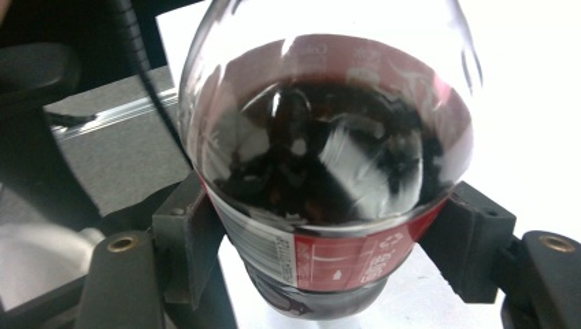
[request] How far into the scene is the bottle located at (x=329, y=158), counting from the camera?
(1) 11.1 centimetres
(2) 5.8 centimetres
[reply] 2
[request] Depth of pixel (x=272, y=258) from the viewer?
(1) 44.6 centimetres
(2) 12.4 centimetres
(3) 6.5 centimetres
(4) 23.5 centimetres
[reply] 3
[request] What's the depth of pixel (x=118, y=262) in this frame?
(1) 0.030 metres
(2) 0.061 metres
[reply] 2
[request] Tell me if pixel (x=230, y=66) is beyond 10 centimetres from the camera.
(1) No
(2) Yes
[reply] 1
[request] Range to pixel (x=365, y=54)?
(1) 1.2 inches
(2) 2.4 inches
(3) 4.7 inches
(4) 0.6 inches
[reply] 2
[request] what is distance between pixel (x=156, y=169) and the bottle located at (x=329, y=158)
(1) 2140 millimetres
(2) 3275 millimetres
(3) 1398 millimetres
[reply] 3
